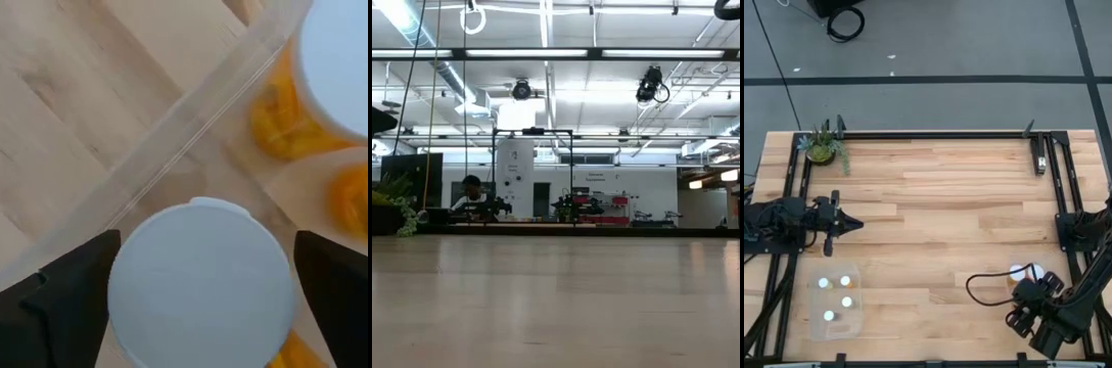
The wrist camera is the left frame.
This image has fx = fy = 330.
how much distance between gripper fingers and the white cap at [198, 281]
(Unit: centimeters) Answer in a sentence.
Right now, the white cap at [198, 281] is 3.1cm from the gripper tips.
